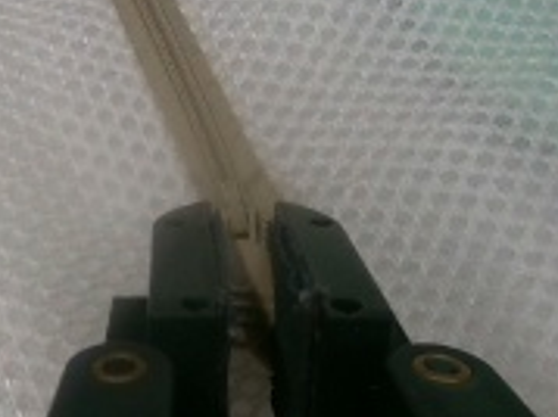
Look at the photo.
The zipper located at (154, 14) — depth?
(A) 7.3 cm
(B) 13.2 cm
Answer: B
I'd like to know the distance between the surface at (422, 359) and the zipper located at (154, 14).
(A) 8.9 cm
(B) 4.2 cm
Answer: A
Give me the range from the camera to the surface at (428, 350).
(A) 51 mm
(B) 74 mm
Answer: B
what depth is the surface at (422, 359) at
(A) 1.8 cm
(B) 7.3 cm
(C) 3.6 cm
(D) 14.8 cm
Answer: B
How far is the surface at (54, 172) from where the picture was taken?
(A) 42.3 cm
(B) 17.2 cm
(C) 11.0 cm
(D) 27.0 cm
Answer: C
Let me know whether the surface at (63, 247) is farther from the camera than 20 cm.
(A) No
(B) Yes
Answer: A
